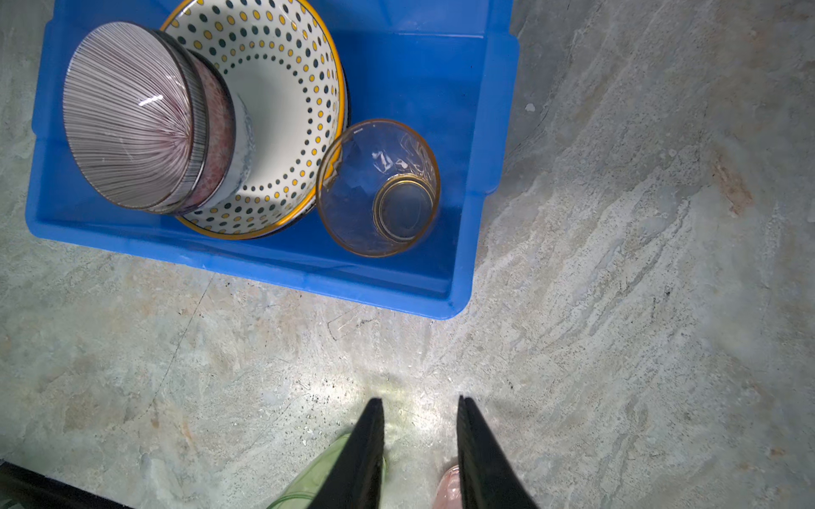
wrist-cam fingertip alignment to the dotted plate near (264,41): Left by 14 cm, then up by 13 cm
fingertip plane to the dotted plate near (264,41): 25 cm
